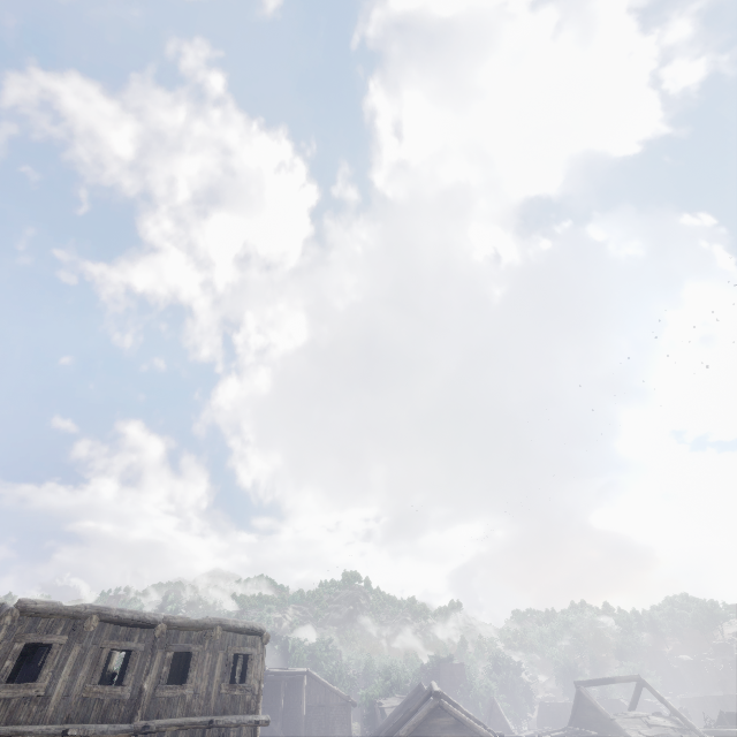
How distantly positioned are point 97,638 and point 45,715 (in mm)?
1923

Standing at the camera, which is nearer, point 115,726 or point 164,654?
point 115,726

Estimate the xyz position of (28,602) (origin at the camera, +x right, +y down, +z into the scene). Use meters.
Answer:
(-10.47, 7.21, 11.34)

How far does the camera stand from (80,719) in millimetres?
10867

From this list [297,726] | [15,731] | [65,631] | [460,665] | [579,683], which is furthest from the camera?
[460,665]

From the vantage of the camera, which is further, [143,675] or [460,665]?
[460,665]

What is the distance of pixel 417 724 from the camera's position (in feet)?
63.4

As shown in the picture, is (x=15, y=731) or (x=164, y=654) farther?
(x=164, y=654)

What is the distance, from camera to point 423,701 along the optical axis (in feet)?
76.6

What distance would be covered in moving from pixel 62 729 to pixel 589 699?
107 feet

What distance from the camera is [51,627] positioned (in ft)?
37.5

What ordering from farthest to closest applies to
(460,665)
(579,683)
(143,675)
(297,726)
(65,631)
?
1. (460,665)
2. (297,726)
3. (579,683)
4. (143,675)
5. (65,631)

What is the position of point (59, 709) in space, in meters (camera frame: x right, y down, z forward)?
(-8.95, 9.89, 10.67)

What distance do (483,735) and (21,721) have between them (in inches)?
793

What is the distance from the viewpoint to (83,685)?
11273 mm

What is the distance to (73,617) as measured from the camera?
11.9 meters

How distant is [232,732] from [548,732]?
29967mm

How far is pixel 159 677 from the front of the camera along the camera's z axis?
12625 millimetres

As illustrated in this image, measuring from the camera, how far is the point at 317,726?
39.6 meters

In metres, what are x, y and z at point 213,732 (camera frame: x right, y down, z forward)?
(-5.40, 12.70, 12.84)

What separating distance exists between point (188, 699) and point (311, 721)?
124ft

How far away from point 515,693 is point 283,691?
161 feet

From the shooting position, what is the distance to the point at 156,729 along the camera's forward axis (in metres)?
11.8
